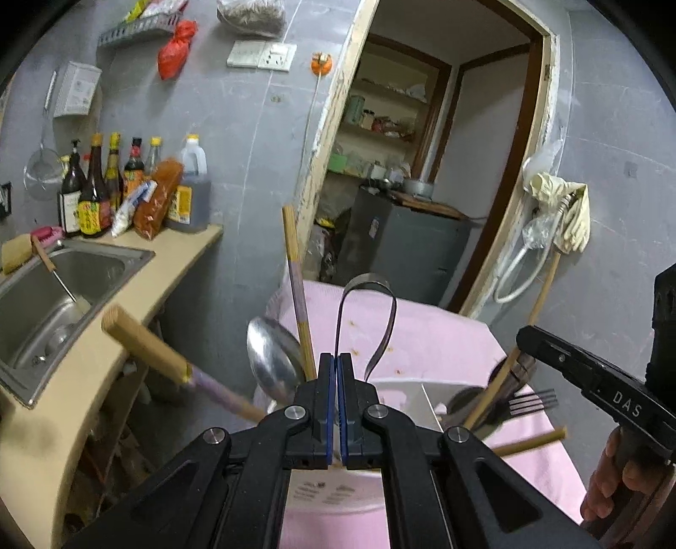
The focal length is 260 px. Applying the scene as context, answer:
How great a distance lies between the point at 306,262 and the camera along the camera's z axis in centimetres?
169.6

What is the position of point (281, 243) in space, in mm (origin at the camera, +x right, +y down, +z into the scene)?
(-153, -148, 732)

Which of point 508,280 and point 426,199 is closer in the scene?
point 508,280

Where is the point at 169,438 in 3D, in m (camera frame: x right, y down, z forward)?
(-0.643, 0.563, 0.747)

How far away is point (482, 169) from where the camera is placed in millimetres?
1143

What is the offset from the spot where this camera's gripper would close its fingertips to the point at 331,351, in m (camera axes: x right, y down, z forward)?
(-0.003, 0.047, 0.238)

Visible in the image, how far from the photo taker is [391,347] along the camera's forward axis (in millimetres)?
418

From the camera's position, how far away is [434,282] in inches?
51.65

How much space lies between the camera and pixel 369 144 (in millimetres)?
1783

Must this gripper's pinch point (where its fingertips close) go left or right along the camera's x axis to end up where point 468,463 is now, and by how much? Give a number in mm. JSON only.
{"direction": "right", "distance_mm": 36}

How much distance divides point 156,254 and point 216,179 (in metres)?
0.280

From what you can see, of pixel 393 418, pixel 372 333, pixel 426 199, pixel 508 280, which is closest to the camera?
pixel 393 418

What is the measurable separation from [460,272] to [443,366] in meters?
0.981

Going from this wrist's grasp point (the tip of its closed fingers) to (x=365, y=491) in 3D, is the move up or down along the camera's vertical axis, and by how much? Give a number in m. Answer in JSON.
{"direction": "down", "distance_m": 0.101}

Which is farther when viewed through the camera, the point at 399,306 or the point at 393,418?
the point at 399,306

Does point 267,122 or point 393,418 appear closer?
point 393,418

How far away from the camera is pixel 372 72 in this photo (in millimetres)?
1445

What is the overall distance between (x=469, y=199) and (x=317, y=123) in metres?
1.065

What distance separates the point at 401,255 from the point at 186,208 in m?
0.940

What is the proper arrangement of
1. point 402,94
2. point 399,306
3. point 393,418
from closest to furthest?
1. point 393,418
2. point 399,306
3. point 402,94

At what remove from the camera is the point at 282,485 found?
0.053 metres

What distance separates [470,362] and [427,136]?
6.031ft

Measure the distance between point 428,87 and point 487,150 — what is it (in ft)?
3.077

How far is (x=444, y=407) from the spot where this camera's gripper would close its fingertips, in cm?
13.9

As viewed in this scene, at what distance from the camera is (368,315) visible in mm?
471

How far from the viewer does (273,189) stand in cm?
65.0

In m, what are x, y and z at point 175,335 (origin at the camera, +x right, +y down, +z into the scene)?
(-0.604, 0.157, 0.852)
